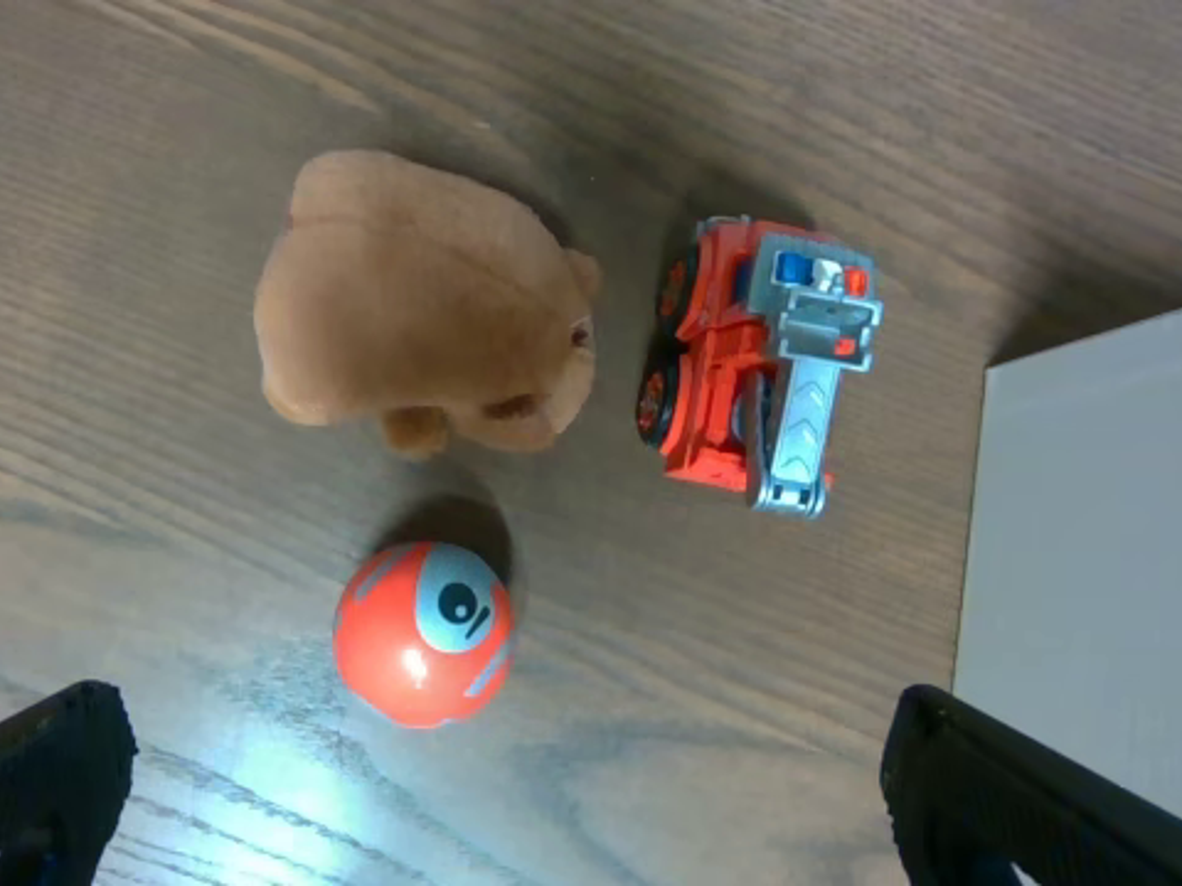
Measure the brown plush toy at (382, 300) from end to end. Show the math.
True size ≈ 10.1 cm
Edge pixels: (268, 265), (592, 365)
Size in the image = sqrt((592 - 268)^2 + (365 - 265)^2) = 339 px
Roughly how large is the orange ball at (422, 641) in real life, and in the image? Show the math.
True size ≈ 5.5 cm
Edge pixels: (422, 545), (422, 727)
Size in the image = 727 - 545 = 182 px
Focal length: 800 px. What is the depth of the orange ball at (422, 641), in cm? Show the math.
Depth = focal length * true size / size in the image = 800 * 5.5 / 182 = 24.2 cm
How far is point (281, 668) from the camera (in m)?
0.285
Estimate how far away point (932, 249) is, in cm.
32.2
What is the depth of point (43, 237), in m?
0.296
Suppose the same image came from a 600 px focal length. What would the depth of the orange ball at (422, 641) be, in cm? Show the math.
Depth = focal length * true size / size in the image = 600 * 5.5 / 182 = 18.1 cm
